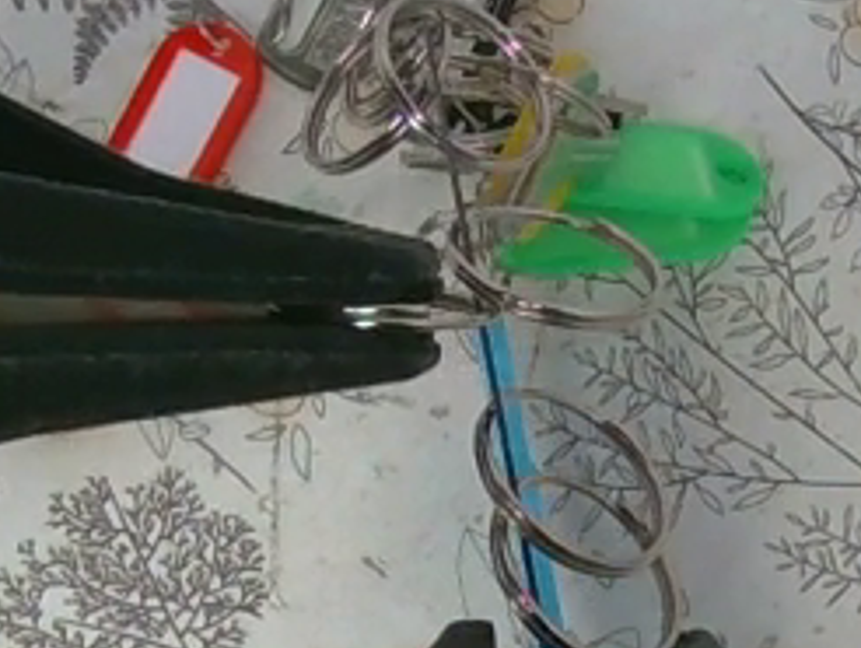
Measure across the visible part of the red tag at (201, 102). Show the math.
Actual span ≈ 2.1 cm
Edge pixels: (145, 74), (242, 123)
Span in pixels = sqrt((242 - 145)^2 + (123 - 74)^2) = 109 px
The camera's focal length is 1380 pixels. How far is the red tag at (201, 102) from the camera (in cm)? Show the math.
Distance = focal length * actual span / span in pixels = 1380 * 2.1 / 109 = 26.6 cm
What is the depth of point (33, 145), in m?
0.135
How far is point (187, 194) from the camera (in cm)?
12.3
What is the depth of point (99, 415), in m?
0.112
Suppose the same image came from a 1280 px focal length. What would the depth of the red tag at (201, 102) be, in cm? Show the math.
Distance = focal length * actual span / span in pixels = 1280 * 2.1 / 109 = 24.7 cm
